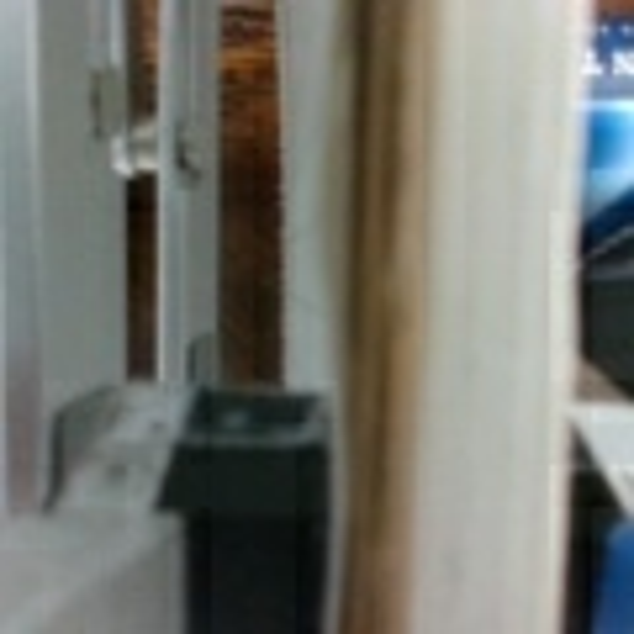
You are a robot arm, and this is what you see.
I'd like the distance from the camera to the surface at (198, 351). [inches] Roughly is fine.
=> About 5 in
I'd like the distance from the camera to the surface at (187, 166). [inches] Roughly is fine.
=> About 5 in
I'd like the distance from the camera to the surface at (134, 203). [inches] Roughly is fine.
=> About 13 in
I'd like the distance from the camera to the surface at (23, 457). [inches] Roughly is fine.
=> About 3 in
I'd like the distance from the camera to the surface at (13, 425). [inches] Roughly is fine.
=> About 3 in
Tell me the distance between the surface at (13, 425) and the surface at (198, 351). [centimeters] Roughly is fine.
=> About 6 cm
